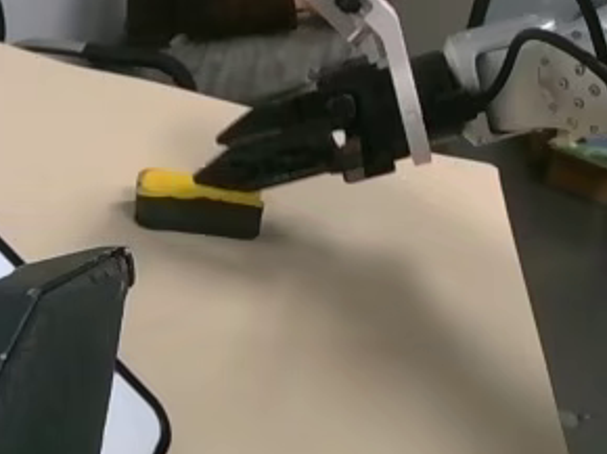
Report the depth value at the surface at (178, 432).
32.6cm
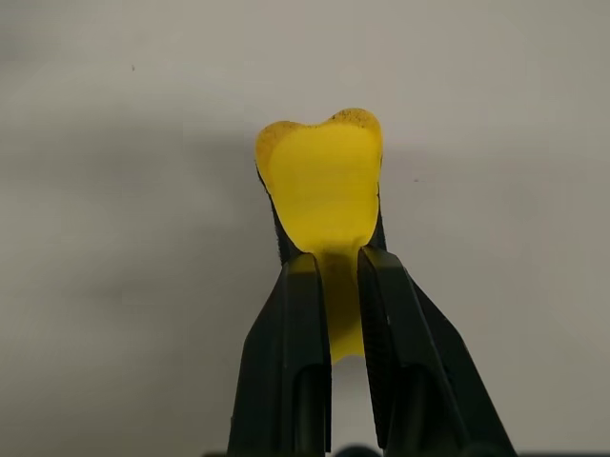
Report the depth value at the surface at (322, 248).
10.0cm
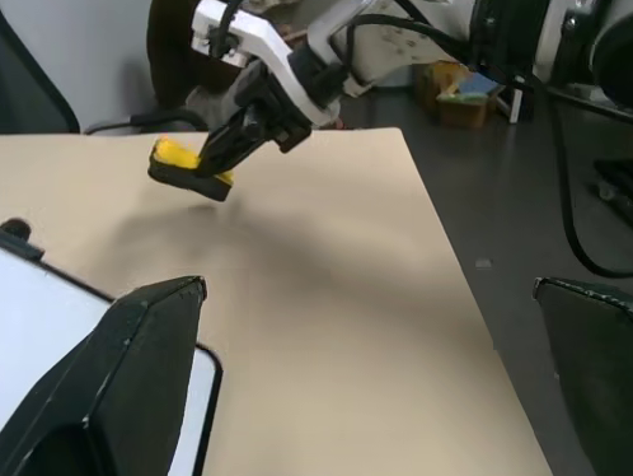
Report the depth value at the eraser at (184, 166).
40.9cm
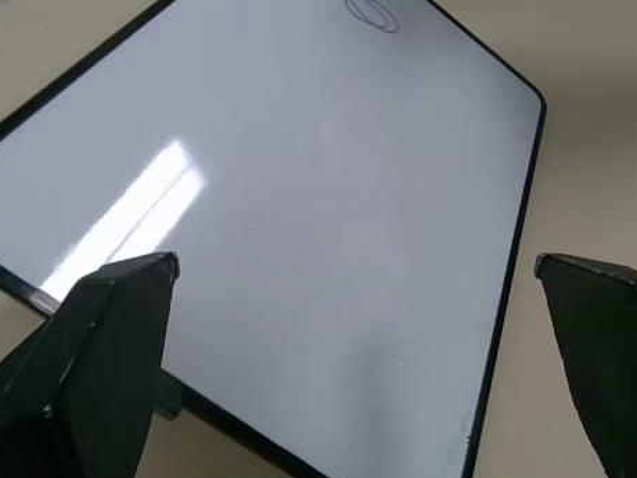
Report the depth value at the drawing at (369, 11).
27.4cm
